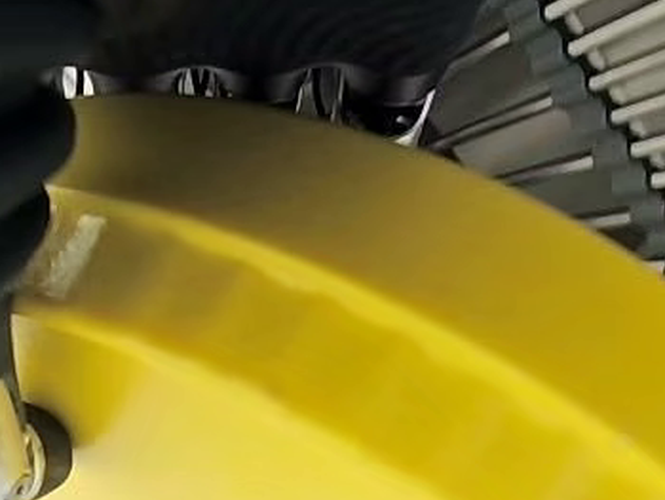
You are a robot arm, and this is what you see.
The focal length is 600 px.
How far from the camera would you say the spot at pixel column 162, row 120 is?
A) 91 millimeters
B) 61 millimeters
A)
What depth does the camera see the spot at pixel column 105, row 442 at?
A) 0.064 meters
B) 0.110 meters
B)
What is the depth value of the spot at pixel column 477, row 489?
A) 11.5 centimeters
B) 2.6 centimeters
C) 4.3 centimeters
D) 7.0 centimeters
D)
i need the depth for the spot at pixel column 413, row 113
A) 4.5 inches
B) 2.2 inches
A)
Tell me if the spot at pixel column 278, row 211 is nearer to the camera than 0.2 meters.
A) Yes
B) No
A)
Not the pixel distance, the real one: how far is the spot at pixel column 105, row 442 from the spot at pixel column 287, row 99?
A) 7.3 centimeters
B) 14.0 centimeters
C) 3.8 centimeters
A)
